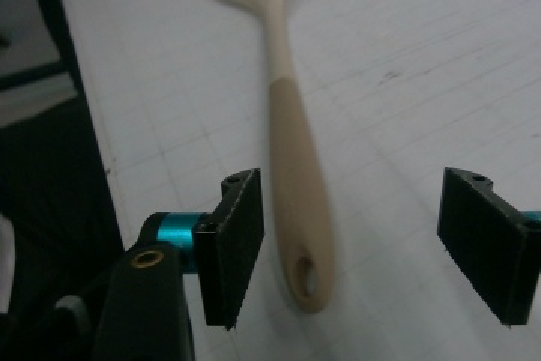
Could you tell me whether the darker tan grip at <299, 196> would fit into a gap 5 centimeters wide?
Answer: Yep
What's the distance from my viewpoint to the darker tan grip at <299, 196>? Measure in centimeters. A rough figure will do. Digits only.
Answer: 14
